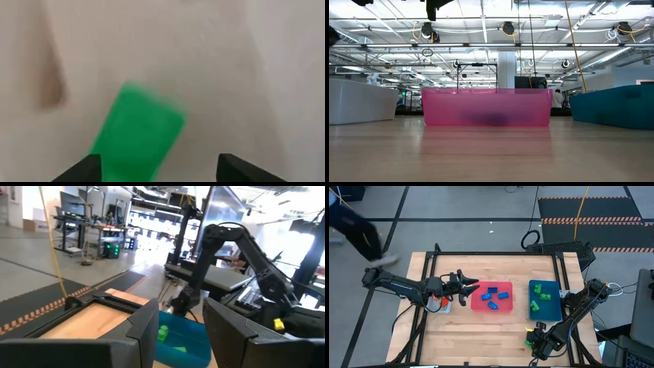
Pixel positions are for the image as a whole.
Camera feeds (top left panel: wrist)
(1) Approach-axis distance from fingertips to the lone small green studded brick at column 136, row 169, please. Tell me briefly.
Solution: Roughly 1.7 cm.
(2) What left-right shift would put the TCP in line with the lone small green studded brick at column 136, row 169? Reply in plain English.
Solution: For the lone small green studded brick at column 136, row 169: 0.8 cm left.
